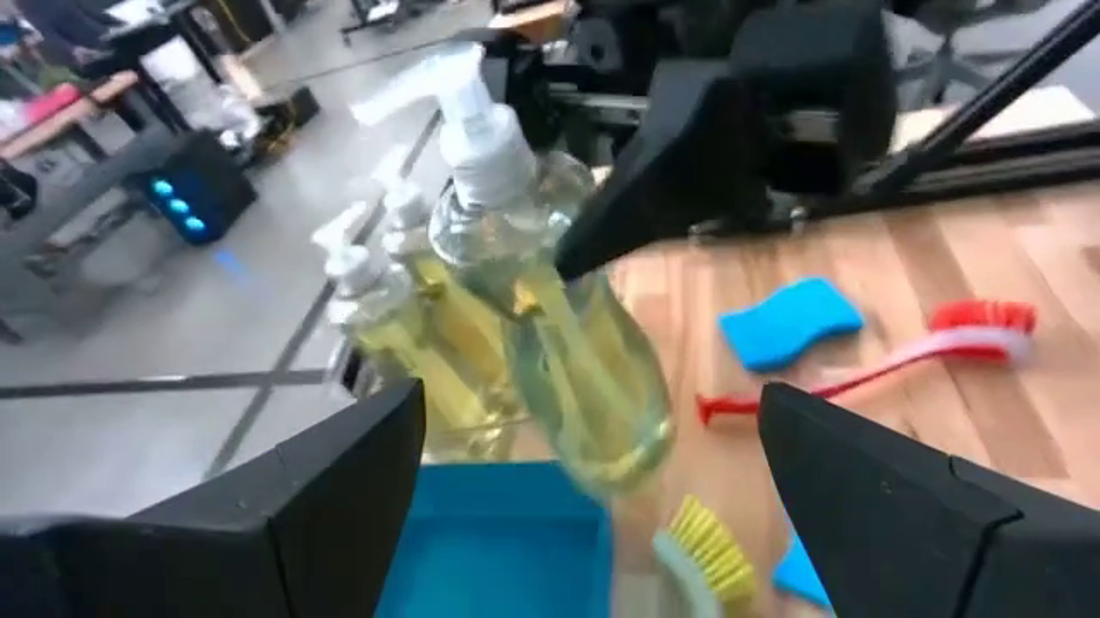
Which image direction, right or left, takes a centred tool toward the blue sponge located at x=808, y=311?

Right.

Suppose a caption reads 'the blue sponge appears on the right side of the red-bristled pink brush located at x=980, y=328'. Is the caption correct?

No.

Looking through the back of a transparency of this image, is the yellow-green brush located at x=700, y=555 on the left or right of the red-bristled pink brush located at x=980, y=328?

Right.

